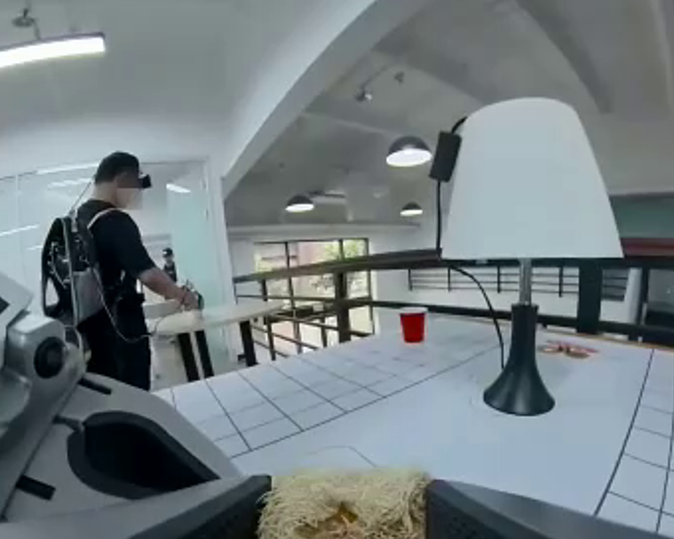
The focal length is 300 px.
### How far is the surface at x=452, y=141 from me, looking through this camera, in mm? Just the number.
361

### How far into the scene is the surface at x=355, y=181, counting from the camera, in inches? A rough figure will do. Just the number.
262

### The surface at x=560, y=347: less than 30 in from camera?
yes

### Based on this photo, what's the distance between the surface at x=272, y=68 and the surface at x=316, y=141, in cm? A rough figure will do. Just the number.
321

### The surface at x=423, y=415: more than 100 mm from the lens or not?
yes

